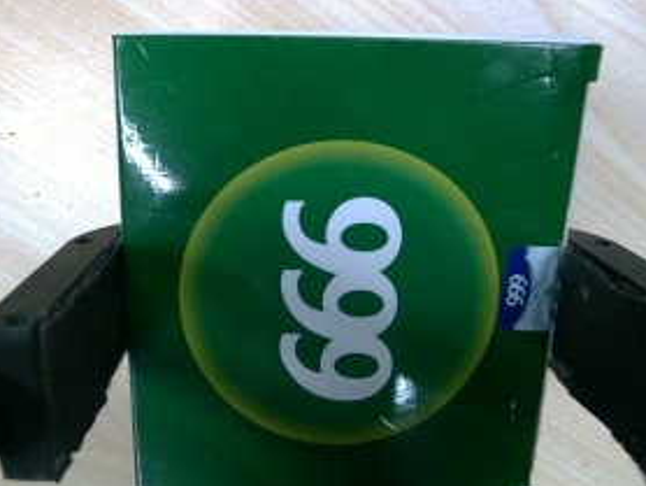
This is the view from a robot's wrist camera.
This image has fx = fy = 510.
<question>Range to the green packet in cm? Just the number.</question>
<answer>8.1</answer>
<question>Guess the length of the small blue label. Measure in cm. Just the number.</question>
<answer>1.4</answer>
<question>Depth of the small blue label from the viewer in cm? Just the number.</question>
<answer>8.5</answer>
